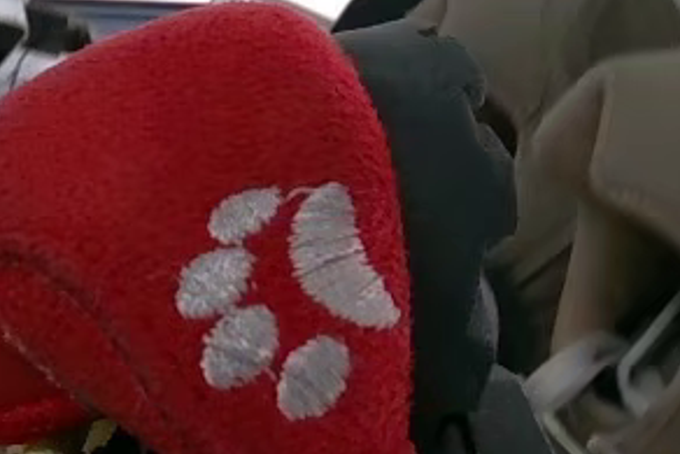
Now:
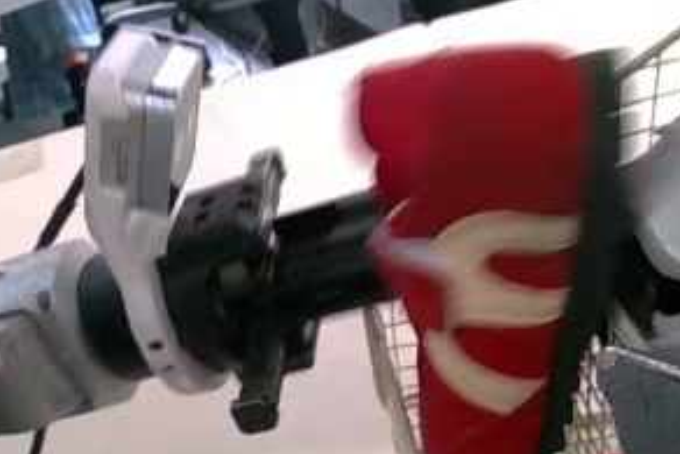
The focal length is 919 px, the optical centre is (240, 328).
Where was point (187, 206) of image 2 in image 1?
moved
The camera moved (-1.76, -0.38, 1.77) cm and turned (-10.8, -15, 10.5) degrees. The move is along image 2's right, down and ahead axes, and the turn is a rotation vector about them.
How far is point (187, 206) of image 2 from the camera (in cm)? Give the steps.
Match in image 1: it moved, so can't triangulate
Depth: about 29.4 cm
